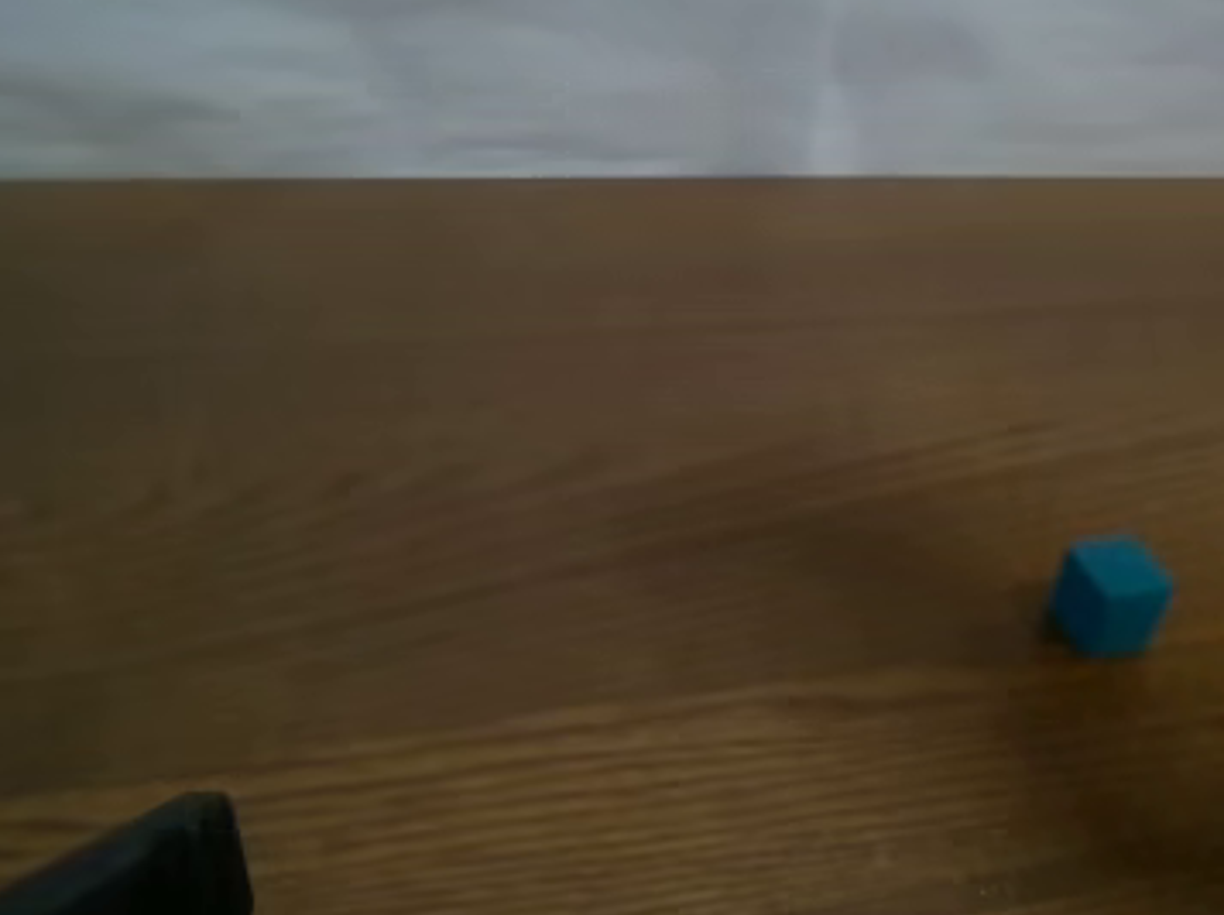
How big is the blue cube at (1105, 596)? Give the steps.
True span ≈ 3.9 cm
Opposite edges: (1047, 596), (1170, 596)
Apparent span = 1170 - 1047 = 123 px
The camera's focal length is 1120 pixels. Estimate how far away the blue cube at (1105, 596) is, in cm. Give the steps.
Depth = focal length * true span / apparent span = 1120 * 3.9 / 123 = 35.5 cm
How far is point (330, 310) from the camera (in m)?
0.480
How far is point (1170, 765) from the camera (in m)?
0.330
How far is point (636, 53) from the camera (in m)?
0.594
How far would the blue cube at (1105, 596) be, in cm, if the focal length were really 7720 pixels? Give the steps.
Depth = focal length * true span / apparent span = 7720 * 3.9 / 123 = 244.8 cm
